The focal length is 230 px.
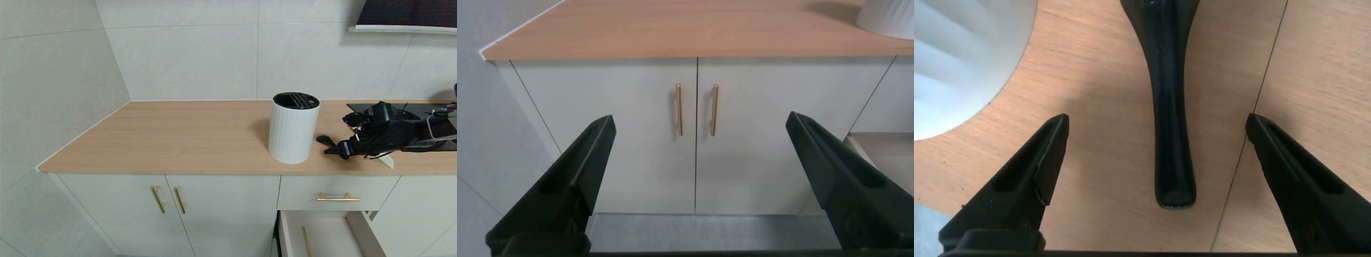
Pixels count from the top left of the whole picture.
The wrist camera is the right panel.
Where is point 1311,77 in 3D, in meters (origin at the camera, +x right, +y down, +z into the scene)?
(0.103, -0.031, 0.139)

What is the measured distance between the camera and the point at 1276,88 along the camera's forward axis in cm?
13.9

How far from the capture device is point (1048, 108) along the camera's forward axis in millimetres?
145

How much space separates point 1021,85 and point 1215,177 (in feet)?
0.43

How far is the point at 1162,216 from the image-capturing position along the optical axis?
0.13 meters

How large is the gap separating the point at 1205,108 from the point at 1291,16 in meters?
0.08

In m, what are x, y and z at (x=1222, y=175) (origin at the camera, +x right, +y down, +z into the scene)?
(0.048, 0.027, 0.135)

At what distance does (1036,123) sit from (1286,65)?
157 millimetres

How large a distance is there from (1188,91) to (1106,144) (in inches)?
2.30

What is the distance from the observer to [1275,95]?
5.45 inches

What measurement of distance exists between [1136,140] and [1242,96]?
0.07m

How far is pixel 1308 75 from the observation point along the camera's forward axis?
139mm

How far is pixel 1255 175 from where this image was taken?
5.26 inches

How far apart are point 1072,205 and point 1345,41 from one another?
0.629 feet

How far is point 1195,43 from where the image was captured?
0.458 ft

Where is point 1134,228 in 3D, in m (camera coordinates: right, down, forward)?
(-0.004, 0.057, 0.134)

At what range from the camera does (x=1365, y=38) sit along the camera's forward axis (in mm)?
140

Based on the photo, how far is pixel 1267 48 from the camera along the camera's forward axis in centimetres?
13.9
